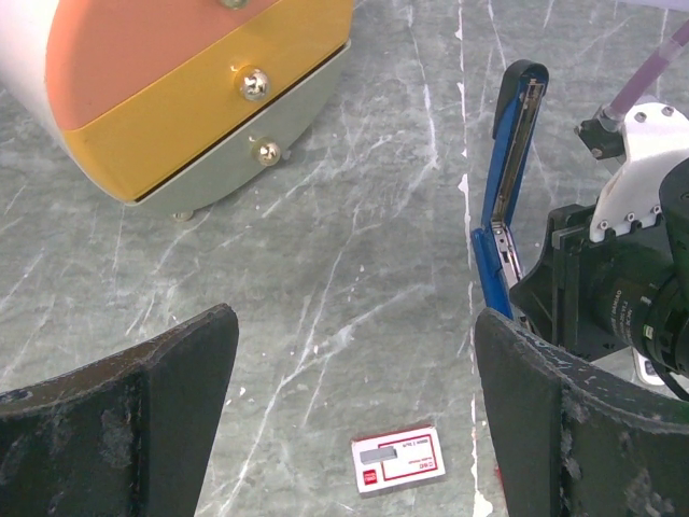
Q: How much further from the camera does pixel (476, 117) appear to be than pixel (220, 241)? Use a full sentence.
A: In this image, pixel (476, 117) is behind pixel (220, 241) by roughly 0.065 m.
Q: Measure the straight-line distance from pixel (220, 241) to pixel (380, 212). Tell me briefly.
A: The distance of pixel (220, 241) from pixel (380, 212) is about 0.149 m.
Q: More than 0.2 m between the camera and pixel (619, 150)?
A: yes
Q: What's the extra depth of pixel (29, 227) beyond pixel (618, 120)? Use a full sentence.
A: Along the optical axis, pixel (29, 227) lies beyond pixel (618, 120) by 0.179 m.
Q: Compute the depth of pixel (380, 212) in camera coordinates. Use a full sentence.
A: Seen from the camera, pixel (380, 212) lies at a depth of 0.442 m.
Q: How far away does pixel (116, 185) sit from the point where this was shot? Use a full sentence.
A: Seen from the camera, pixel (116, 185) lies at a depth of 0.299 m.
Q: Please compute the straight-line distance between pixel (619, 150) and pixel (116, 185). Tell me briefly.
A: Going straight from pixel (619, 150) to pixel (116, 185) covers 0.296 m.
